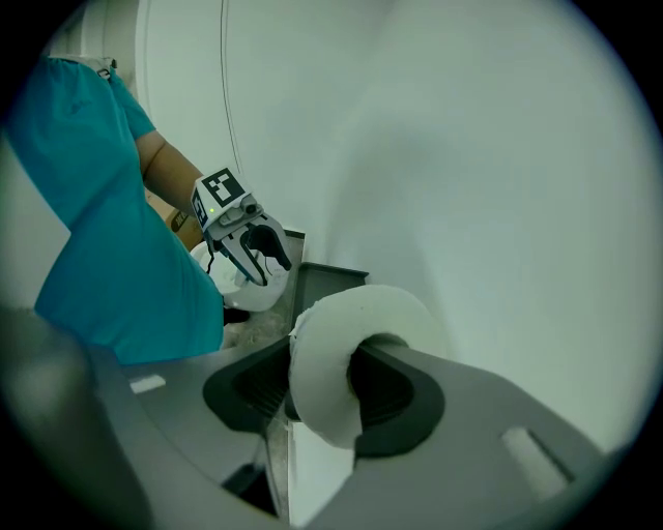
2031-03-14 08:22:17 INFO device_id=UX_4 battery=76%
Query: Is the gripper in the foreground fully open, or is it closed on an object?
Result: The gripper is closed on a white, ring-shaped roll.
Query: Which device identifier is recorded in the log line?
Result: The recorded device identifier is UX_4.
Query: What's the distance to the toilet paper roll near x=347, y=312 from the camera position? A rough figure will do.
Result: 9 centimeters
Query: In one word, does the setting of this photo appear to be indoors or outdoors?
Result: Indoors
Query: Which is nearest the camera out of the spot at pixel x=278, y=356 and the spot near x=329, y=278?
Result: the spot at pixel x=278, y=356
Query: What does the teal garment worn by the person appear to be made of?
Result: Fabric
Query: Tell me how far it is between the spot at pixel x=248, y=221 and the spot near x=329, y=278. A rough figure will do.
Result: 16 centimeters
